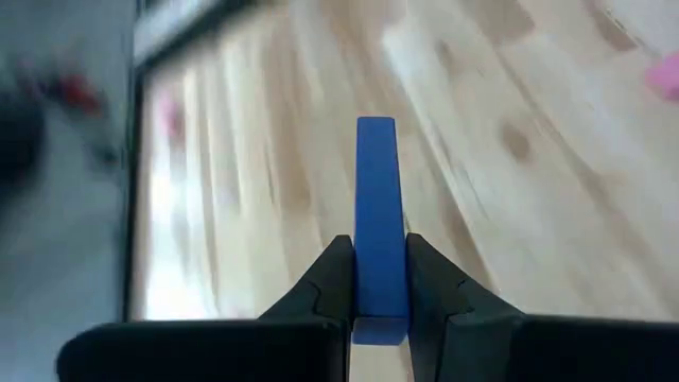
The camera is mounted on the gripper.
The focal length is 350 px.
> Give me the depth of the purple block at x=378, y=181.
~112 mm
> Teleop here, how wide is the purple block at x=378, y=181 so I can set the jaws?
~14 mm
